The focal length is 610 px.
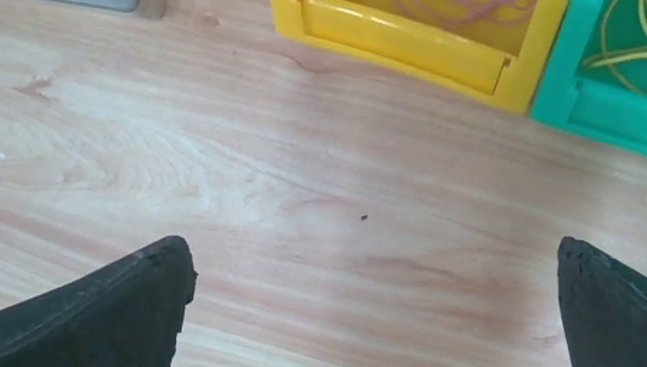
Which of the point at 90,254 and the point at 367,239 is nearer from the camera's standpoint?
the point at 367,239

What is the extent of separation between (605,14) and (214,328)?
9.85 inches

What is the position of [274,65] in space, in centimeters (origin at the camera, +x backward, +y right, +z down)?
(-31.5, -2.4, -6.0)

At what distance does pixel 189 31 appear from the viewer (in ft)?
1.075

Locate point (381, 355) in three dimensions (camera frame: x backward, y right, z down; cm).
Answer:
(-30.5, 3.0, 8.7)

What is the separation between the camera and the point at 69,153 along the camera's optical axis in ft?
1.158

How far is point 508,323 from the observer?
0.936 feet

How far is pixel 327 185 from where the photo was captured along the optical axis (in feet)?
1.015

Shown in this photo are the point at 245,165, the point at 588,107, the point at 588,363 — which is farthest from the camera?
the point at 245,165

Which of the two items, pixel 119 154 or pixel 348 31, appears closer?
pixel 348 31

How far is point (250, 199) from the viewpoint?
0.322 m

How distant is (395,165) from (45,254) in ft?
0.681

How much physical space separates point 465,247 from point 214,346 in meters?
0.145

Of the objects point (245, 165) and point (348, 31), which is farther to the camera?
point (245, 165)

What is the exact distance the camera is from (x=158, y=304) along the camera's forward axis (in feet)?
0.439

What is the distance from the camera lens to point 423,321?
298 mm

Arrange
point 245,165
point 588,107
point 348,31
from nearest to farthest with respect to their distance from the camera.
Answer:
point 588,107 → point 348,31 → point 245,165

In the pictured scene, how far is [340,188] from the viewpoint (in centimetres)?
30.7

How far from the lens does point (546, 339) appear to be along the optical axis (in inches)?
11.04

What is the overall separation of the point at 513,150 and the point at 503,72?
0.181 feet

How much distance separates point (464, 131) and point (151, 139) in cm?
16.7

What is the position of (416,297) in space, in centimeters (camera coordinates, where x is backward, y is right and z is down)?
(-29.8, 4.7, 5.6)

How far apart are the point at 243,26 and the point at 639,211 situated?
8.49 inches
